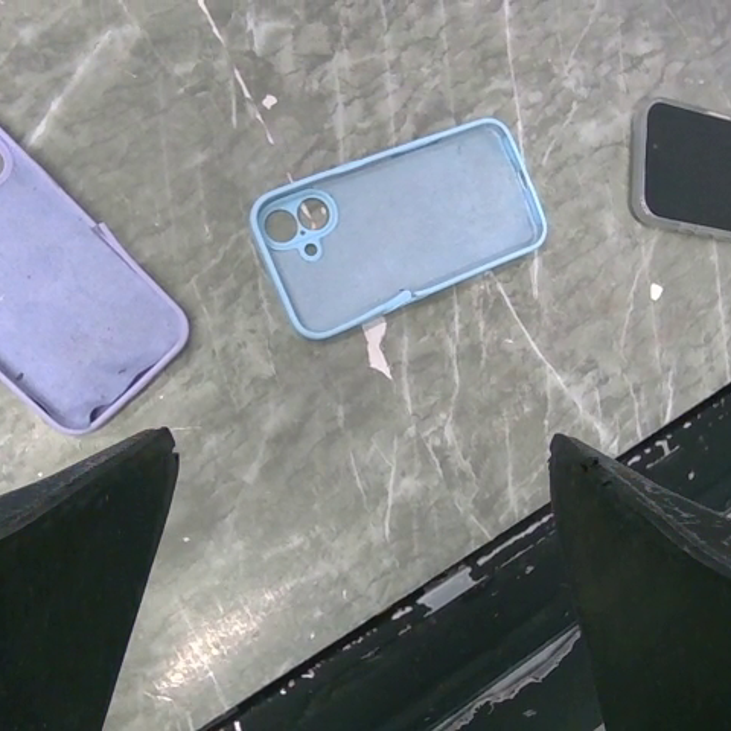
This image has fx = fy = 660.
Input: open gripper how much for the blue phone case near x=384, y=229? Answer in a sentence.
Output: In reality, the blue phone case near x=384, y=229 is 7.7 centimetres wide.
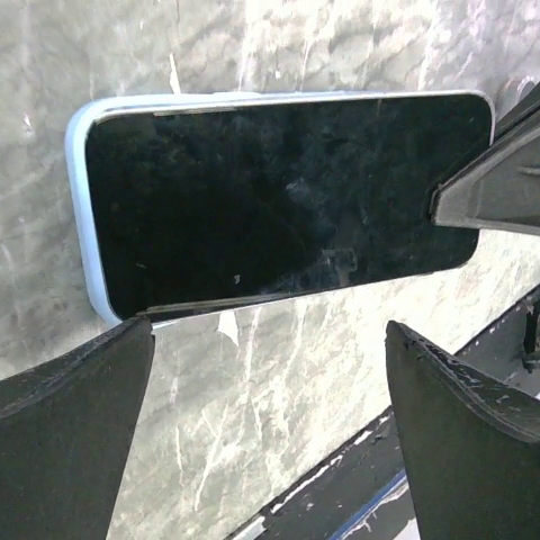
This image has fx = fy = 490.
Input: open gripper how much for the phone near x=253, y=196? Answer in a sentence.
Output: In reality, the phone near x=253, y=196 is 7.2 centimetres wide.
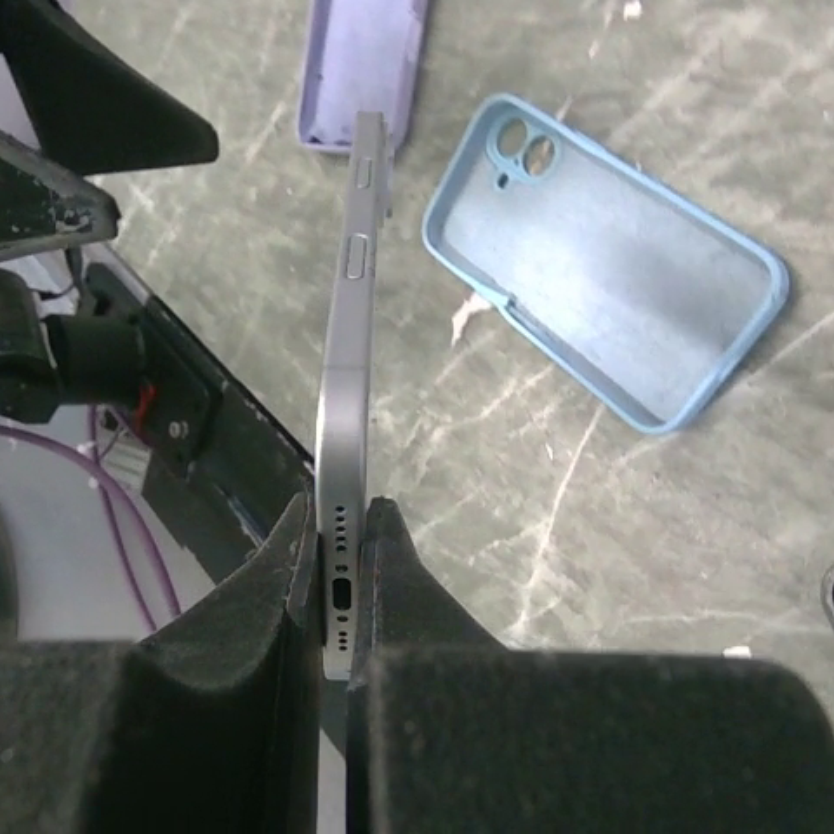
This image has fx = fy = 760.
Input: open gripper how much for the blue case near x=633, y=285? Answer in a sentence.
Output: In reality, the blue case near x=633, y=285 is 7.7 centimetres wide.
